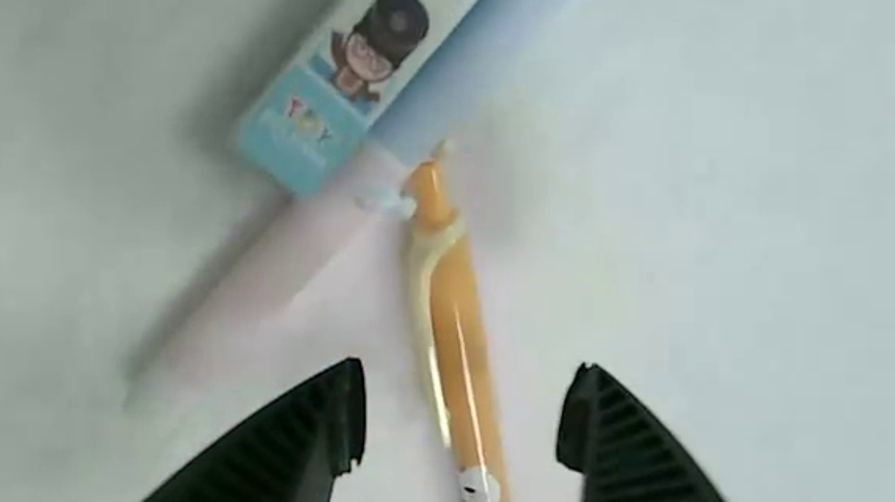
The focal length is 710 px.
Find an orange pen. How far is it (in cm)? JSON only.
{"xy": [468, 422], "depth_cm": 15.5}
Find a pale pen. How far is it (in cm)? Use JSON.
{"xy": [245, 314], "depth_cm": 13.5}
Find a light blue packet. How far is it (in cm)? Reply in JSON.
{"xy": [418, 30], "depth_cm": 11.2}
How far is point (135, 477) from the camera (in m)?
0.156
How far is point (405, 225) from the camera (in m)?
0.142
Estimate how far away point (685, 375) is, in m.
0.168
